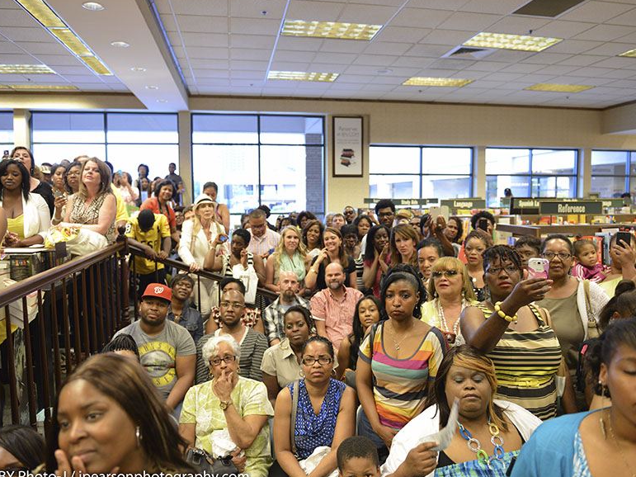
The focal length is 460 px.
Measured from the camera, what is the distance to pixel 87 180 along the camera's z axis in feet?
11.5

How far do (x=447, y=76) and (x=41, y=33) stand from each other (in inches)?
276

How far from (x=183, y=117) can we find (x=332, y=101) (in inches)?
142

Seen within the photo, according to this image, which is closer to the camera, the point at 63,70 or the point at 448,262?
the point at 448,262

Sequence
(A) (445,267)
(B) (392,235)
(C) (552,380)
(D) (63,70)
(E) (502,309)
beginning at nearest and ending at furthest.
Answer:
(E) (502,309) < (C) (552,380) < (A) (445,267) < (B) (392,235) < (D) (63,70)

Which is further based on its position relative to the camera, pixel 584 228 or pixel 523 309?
pixel 584 228

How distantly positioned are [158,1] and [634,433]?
615cm

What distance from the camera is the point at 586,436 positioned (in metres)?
1.13

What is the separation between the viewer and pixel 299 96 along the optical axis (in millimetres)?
11081

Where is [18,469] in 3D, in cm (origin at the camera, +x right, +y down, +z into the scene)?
(-101, 78, 157)

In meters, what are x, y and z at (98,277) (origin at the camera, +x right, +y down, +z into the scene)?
(-1.57, 0.28, 3.33)

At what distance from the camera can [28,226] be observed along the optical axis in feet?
10.4

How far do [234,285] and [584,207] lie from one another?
442cm

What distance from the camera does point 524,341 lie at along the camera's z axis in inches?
79.7

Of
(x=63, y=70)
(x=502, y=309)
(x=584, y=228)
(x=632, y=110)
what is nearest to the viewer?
(x=502, y=309)

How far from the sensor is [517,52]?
25.2ft

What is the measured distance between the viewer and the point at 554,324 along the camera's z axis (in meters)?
2.55

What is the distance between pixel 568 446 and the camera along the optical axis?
3.72 feet

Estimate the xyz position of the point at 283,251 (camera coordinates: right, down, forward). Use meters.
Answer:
(-0.33, 0.12, 4.46)

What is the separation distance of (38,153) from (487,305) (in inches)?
450

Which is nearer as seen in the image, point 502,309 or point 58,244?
point 502,309

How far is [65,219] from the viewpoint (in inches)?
142

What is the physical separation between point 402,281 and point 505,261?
0.52 meters
